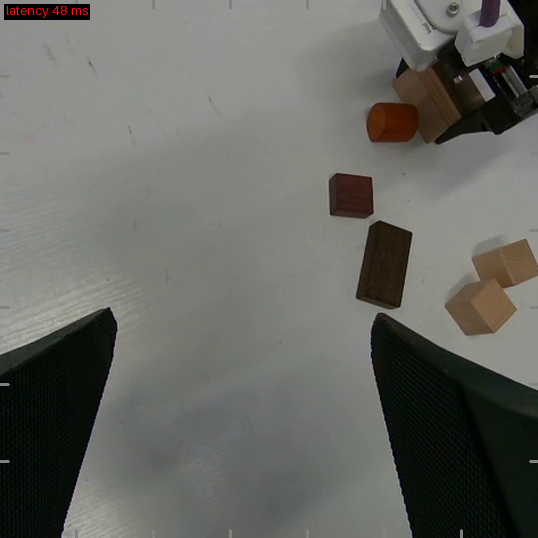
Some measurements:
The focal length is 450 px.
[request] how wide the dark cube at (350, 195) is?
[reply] 3.2 cm
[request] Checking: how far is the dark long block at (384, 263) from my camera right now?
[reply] 32.1 cm
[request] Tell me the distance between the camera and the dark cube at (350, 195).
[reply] 32.7 cm
